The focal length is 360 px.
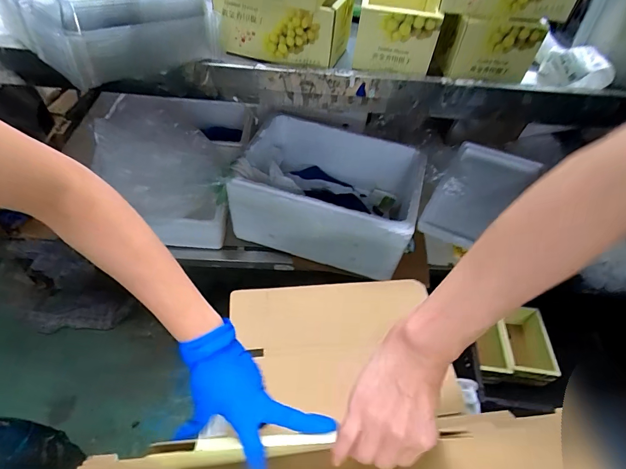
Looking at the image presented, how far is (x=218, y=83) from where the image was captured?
79.3 centimetres

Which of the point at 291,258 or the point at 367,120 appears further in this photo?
the point at 367,120

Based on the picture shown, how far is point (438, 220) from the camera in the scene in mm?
1254

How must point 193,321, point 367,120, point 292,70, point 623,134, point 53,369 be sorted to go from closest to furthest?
1. point 623,134
2. point 193,321
3. point 292,70
4. point 53,369
5. point 367,120

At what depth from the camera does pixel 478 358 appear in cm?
113.3

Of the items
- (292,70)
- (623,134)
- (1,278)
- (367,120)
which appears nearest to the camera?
(623,134)

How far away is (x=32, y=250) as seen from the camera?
1139 mm

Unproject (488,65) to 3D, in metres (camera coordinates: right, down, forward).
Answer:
(0.367, -0.352, 0.748)

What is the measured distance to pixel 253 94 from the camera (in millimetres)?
800

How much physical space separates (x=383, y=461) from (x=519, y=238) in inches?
9.59

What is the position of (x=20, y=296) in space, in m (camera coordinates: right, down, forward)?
(-1.067, 0.228, 1.307)

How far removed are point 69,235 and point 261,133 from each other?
3.700 feet

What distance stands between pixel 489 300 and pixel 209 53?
68.5cm

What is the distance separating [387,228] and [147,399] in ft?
2.960

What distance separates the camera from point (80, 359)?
1195 millimetres

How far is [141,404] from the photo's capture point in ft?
3.614

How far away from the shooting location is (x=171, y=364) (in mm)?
1174

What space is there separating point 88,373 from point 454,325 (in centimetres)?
126.7

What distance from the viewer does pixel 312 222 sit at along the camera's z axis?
1028 millimetres

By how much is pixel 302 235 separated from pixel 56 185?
812 mm

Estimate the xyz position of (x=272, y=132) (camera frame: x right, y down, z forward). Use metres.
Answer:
(-0.159, -0.399, 1.396)

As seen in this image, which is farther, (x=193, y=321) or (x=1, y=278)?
(x=1, y=278)

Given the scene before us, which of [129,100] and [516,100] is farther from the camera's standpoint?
[129,100]
